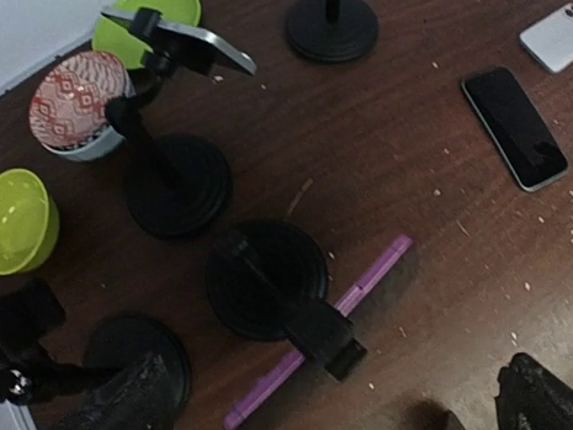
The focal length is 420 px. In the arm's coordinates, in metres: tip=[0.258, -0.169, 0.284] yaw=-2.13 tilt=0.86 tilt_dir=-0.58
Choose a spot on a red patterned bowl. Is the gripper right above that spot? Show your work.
Red patterned bowl: at (67, 106)
Where the gripper would land: (330, 366)
Gap right in the picture ≈ -0.296 m
Gap up in the picture ≈ 0.238 m
Picture right, in the arm's axes = (cos(yaw), sin(yaw)) = (cos(-2.13), sin(-2.13)) = (-0.531, -0.848)
Picture up, in the arm's axes = (-sin(yaw), cos(yaw)) = (0.848, -0.531)
Move = gap right × picture right + gap up × picture up = -0.296 × (-0.531, -0.848) + 0.238 × (0.848, -0.531) = (0.359, 0.125) m
New position = tip + move = (0.258, -0.169) + (0.359, 0.125) = (0.617, -0.044) m
Length of the move = √(0.359² + 0.125²) = 0.380 m
Lined up (within 0.02 m)? 0.380 ≥ 0.02, so no
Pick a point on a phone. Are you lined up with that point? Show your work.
Phone: at (515, 127)
Where the gripper would land: (330, 366)
Gap right in the picture ≈ 0.205 m
Gap up in the picture ≈ 0.233 m
Picture right, in the arm's axes = (cos(yaw), sin(yaw)) = (cos(-2.13), sin(-2.13)) = (-0.531, -0.848)
Picture up, in the arm's axes = (-sin(yaw), cos(yaw)) = (0.848, -0.531)
Move = gap right × picture right + gap up × picture up = 0.205 × (-0.531, -0.848) + 0.233 × (0.848, -0.531) = (0.089, -0.298) m
New position = tip + move = (0.258, -0.169) + (0.089, -0.298) = (0.347, -0.467) m
Length of the move = √(0.089² + (-0.298)²) = 0.311 m
Lined up (within 0.02 m)? 0.311 ≥ 0.02, so no
